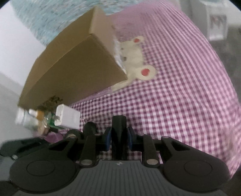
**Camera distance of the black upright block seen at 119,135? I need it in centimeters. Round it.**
It's 13 cm away.

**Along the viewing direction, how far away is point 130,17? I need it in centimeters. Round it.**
Roughly 32 cm from the viewpoint.

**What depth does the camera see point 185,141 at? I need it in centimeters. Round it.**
Point 185,141 sits about 13 cm away.

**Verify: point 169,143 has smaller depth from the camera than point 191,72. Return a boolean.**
true

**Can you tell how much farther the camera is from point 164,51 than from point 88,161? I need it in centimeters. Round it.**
Close to 15 cm.

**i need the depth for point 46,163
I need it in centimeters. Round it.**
The camera is 5 cm from point 46,163.

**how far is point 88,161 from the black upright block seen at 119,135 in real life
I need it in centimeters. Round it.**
My estimate is 7 cm.

